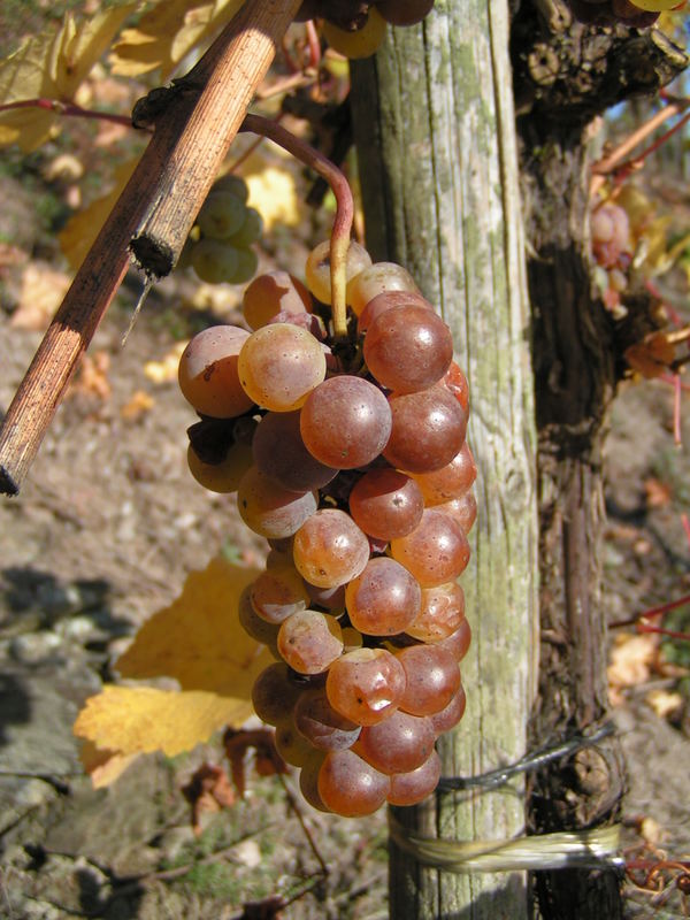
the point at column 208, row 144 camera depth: 19.1 cm
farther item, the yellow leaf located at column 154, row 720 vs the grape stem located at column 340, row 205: The yellow leaf
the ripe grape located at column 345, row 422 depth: 19.4 cm
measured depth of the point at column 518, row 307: 27.8 cm
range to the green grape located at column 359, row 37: 24.7 cm
